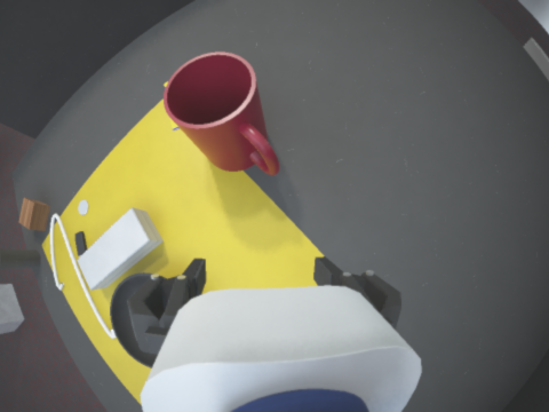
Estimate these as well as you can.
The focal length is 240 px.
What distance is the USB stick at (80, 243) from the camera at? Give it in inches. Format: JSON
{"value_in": 10}
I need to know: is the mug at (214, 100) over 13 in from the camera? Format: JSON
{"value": false}
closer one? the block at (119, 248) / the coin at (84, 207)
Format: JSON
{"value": "block"}
